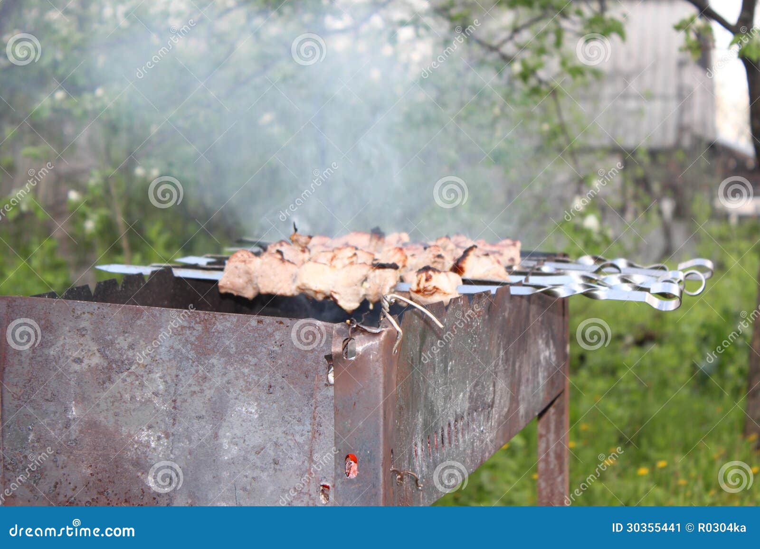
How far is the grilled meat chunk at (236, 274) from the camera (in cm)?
227.1
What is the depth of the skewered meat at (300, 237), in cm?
279.9
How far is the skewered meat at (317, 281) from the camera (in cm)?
219.7
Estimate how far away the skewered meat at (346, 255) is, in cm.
227.5
